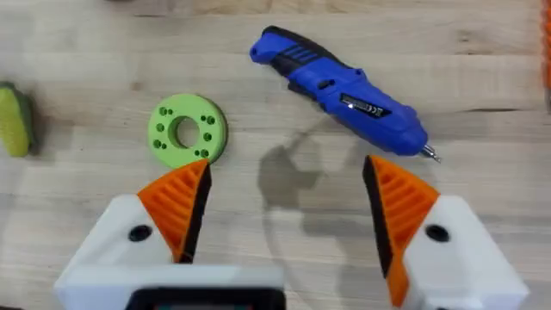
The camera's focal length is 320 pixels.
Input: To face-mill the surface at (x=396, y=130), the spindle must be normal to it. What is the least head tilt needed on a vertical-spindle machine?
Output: 9°
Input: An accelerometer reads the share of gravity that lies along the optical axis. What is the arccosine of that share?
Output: 8°
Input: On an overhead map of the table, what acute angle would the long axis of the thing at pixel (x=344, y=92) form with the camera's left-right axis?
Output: 35°
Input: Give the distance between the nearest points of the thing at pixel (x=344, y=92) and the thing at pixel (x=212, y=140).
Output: 6.6 cm
